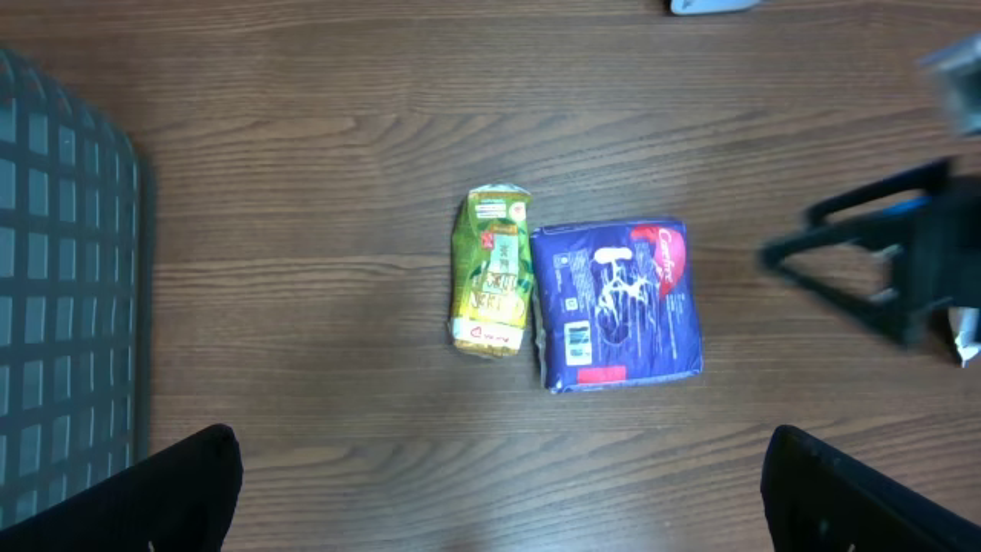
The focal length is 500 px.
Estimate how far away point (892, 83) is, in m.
0.460
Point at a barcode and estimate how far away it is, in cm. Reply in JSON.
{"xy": [577, 328], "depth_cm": 37.8}
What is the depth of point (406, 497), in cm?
42.4
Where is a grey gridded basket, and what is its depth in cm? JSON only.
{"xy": [77, 192], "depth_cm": 32.8}
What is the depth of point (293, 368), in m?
0.425
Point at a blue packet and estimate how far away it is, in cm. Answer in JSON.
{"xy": [618, 336], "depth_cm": 37.7}
